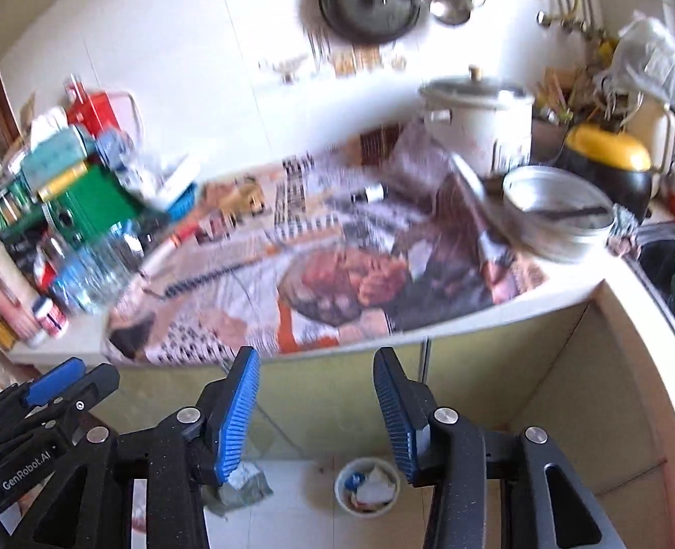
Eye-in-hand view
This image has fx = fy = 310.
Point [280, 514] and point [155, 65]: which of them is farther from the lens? Point [280, 514] lies farther out.
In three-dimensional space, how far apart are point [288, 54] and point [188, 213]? It's about 47.6 cm.
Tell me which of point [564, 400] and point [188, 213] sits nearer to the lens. Pretty sure it's point [564, 400].
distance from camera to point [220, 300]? I'd estimate 47.8 cm.
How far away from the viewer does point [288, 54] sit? Somewhere near 61.1 cm.
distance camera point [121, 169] About 56.4 cm from the camera.
